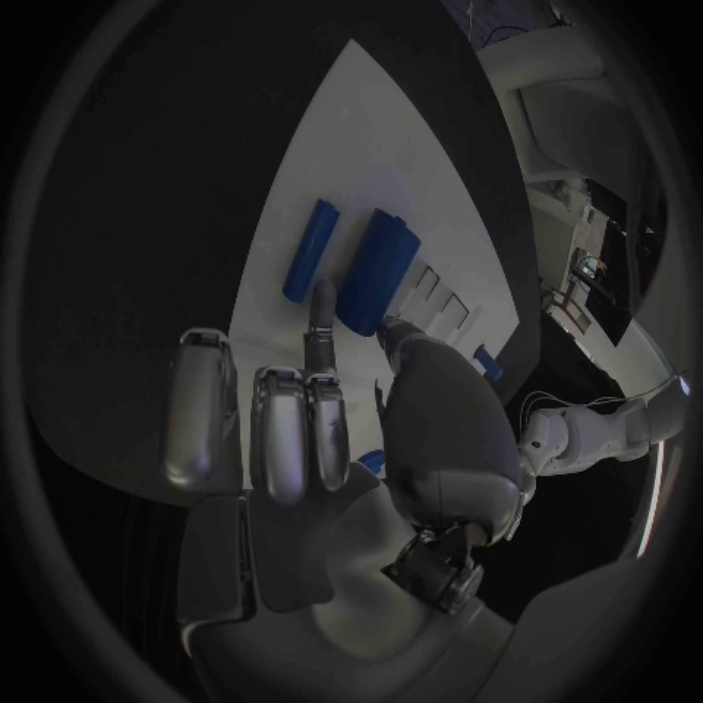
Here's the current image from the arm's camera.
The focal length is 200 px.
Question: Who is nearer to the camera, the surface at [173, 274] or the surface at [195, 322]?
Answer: The surface at [173, 274]

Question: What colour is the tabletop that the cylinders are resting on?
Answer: White or light grey

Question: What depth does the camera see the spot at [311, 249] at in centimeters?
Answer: 10.5 cm

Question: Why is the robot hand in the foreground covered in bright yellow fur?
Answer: It isn't furry or yellow; the hand has smooth, hard grey surfaces.

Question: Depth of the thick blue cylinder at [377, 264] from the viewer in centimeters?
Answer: 11.2 cm

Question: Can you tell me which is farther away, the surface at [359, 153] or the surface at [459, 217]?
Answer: The surface at [459, 217]

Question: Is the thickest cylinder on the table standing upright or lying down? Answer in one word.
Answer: Lying

